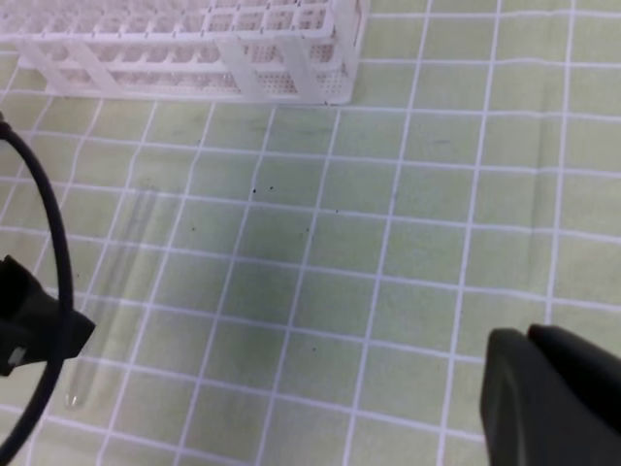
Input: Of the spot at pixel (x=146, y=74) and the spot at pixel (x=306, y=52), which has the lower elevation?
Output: the spot at pixel (x=146, y=74)
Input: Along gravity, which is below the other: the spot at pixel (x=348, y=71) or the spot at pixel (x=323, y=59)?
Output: the spot at pixel (x=348, y=71)
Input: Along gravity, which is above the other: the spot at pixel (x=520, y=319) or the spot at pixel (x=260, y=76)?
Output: the spot at pixel (x=260, y=76)
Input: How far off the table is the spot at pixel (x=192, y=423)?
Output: 0.000 metres
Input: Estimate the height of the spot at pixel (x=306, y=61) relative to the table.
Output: 0.042 metres
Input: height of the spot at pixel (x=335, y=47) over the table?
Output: 0.043 metres
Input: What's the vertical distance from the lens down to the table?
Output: 0.333 metres
